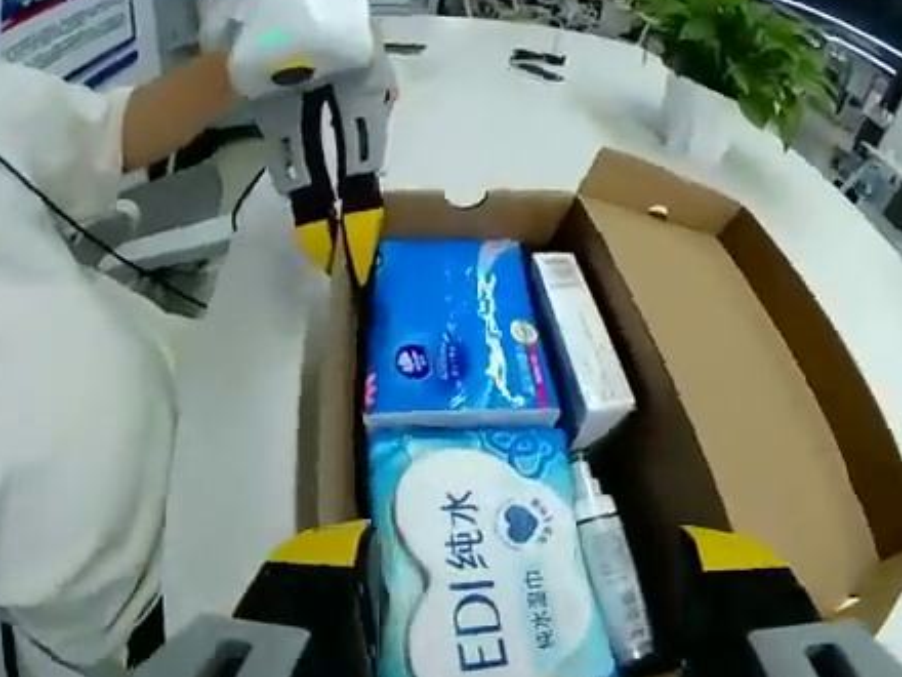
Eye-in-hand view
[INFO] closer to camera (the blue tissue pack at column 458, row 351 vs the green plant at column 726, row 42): blue tissue pack
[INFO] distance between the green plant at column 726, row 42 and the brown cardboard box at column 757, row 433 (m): 0.577
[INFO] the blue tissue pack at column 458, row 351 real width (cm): 9.4
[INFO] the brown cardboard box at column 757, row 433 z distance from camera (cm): 19.6
